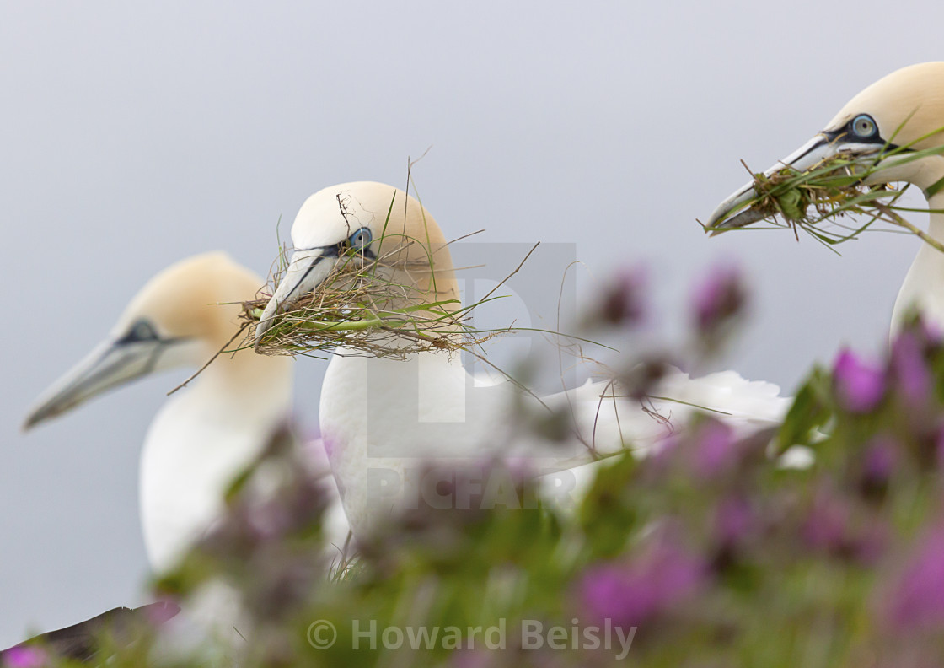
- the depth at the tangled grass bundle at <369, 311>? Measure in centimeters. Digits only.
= 85
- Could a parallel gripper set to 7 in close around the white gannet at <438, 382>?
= no
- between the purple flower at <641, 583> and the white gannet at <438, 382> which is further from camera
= white gannet
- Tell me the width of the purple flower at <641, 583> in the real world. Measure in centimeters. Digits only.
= 2
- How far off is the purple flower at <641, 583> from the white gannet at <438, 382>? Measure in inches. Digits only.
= 19
